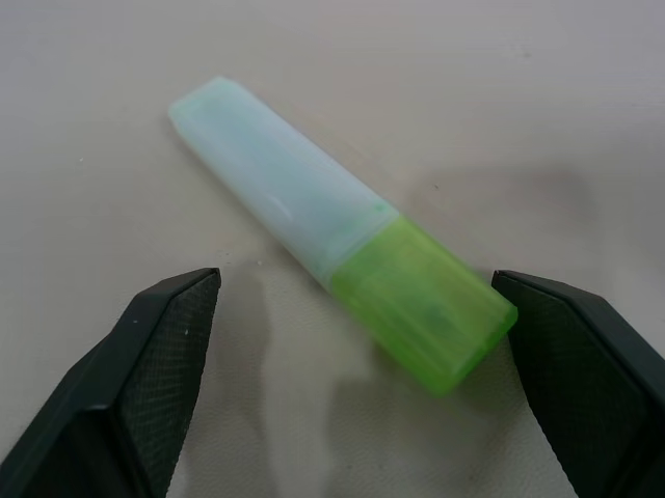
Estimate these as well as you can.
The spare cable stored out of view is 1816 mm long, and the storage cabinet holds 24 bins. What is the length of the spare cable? The spare cable is 1816 mm long.
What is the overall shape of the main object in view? It is a long, flattened bar with roughly straight sides.
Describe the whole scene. A marker-like object with a pale blue body and a bright green end lies diagonally on a plain, light greyish surface. Two dark gripper fingers reach in from the lower left and lower right, set apart from each other. Soft shadows fall across the surface.
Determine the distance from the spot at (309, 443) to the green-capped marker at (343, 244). 44 millimeters.
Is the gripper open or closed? The gripper is open.
